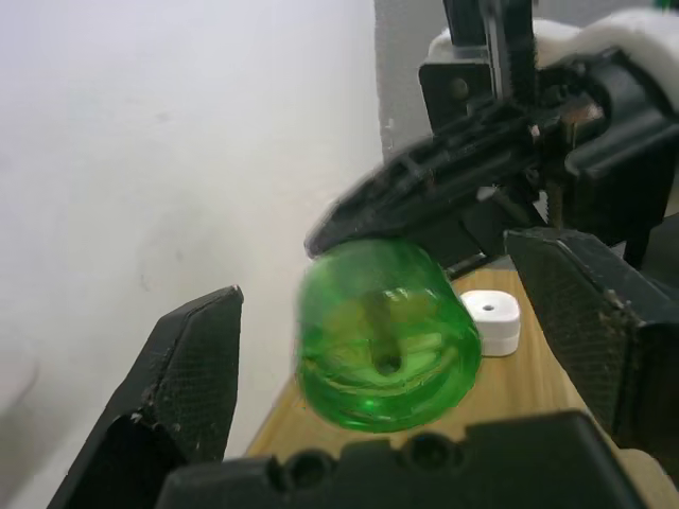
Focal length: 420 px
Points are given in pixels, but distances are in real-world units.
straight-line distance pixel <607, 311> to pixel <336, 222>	2.9 inches
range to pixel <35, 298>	7.5 inches
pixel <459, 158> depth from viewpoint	4.3 inches
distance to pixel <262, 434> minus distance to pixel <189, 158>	2.4 inches
